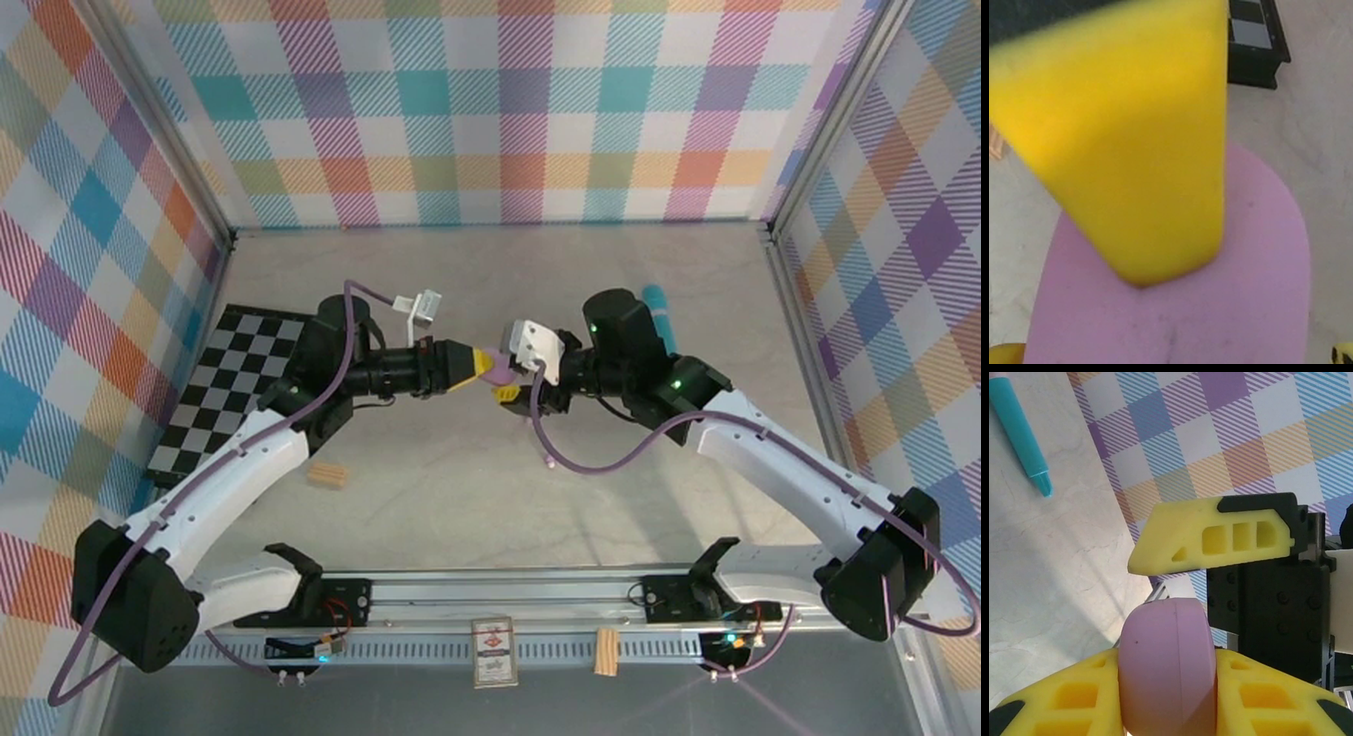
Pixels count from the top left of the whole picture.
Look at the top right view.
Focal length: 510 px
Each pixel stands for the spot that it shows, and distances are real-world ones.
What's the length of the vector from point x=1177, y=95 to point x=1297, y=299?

3.8 cm

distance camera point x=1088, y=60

5.5 cm, roughly.

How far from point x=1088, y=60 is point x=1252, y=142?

Somewhere around 46.6 cm.

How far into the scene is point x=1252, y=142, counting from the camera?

Roughly 51.1 cm.

